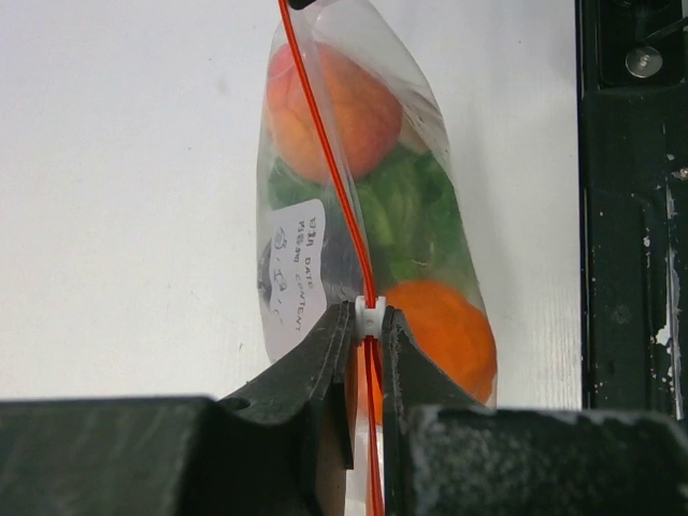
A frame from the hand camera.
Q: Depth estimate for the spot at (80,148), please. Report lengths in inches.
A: About 20.7 in
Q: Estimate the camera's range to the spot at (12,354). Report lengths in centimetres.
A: About 50.3 cm
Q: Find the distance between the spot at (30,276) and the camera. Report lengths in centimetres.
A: About 51.4 cm
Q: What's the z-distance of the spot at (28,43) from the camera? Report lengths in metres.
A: About 0.570 m
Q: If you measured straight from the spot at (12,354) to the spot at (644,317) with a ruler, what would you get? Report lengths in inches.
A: About 23.7 in
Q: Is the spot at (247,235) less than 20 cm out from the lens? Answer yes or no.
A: No
